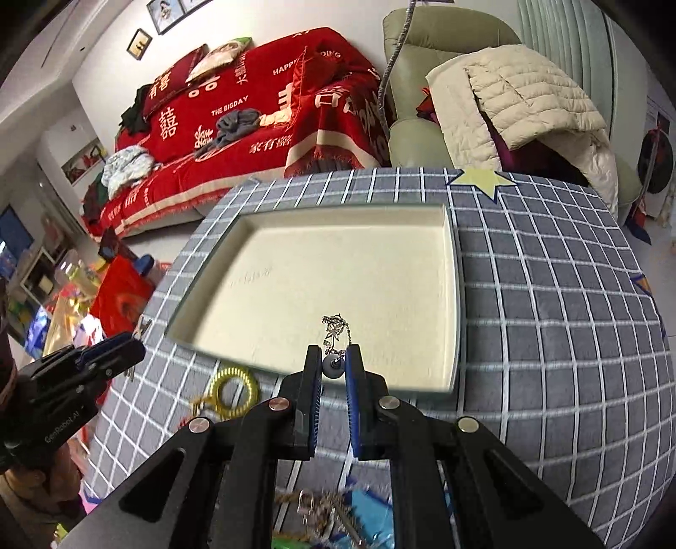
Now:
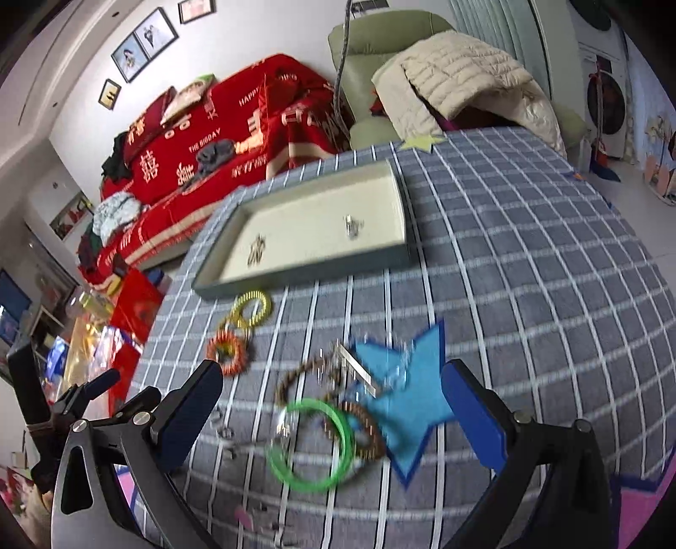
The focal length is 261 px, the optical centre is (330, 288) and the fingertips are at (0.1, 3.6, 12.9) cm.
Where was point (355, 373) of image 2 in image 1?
[345, 528]
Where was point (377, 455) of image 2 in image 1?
out of view
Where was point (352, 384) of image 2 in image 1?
[338, 533]
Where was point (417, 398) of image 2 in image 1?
out of view
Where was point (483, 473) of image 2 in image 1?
out of view
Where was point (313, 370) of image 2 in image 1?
[298, 504]
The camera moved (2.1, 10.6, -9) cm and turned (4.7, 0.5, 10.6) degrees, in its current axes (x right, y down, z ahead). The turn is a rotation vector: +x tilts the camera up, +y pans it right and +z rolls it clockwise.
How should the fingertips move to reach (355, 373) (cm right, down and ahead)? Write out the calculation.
Same point in image 1: (345, 528)
Lens distortion: too large to triangulate
Depth by eye ≈ 20.2 cm
Right of the camera ≈ 2.0 cm
Down from the camera ≈ 6.9 cm
Offset = (right, down, depth) - fingertips = (2.0, 6.9, 20.2) - (0.1, 3.6, 12.9) = (1.9, 3.3, 7.3) cm
Between the fingers? no
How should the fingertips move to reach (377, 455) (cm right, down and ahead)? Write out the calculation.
Same point in image 1: out of view, so can't triangulate
Depth by eye ≈ 15.4 cm
Right of the camera ≈ 3.3 cm
Down from the camera ≈ 11.8 cm
Offset = (right, down, depth) - fingertips = (3.3, 11.8, 15.4) - (0.1, 3.6, 12.9) = (3.2, 8.2, 2.5) cm
Between the fingers? no
